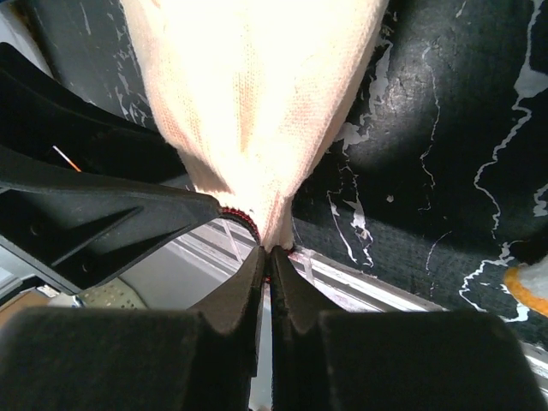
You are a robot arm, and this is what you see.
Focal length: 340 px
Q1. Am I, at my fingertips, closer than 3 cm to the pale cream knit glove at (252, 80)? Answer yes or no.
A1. No

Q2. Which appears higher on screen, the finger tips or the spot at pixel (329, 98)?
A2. The spot at pixel (329, 98)

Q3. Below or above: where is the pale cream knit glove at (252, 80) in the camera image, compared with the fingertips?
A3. Above

